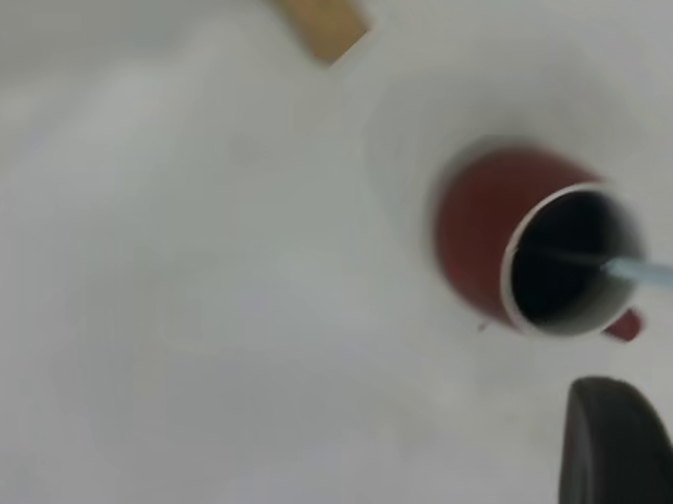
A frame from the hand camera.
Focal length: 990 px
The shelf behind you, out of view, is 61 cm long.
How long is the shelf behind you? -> 61 cm
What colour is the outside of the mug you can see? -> The outside of the mug is dark red.
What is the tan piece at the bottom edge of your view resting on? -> It's at the top edge, on a pale surface.
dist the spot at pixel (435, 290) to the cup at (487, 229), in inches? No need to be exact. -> 3
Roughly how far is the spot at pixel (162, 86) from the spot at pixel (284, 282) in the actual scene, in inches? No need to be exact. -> 5
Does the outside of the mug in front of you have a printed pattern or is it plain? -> The visible outside of the mug is plain, with no printed pattern.
